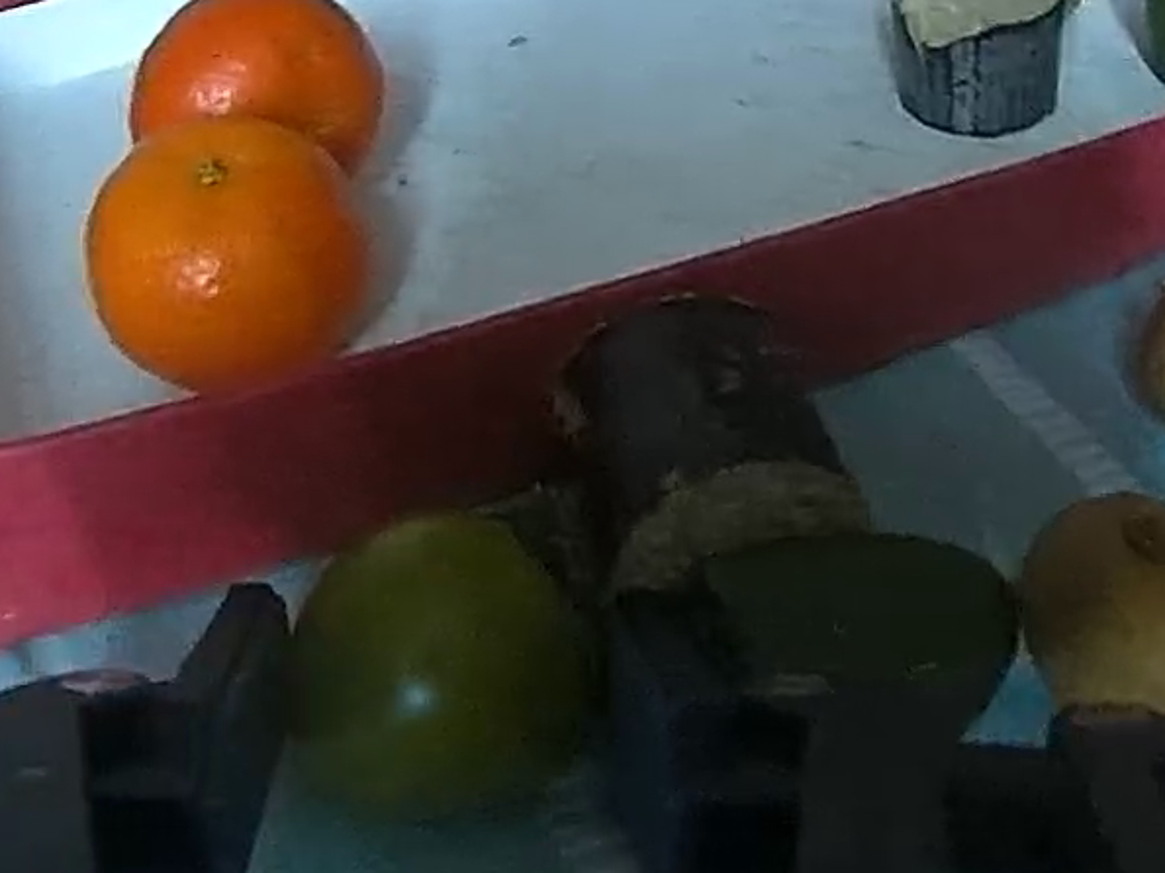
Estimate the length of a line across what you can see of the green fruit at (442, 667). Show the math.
Real size ≈ 3.3 cm
Edges: (442, 515), (442, 817)
Apparent size = 817 - 515 = 302 px
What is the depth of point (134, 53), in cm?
33.4
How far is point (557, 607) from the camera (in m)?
0.154
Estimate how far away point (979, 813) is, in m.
0.090
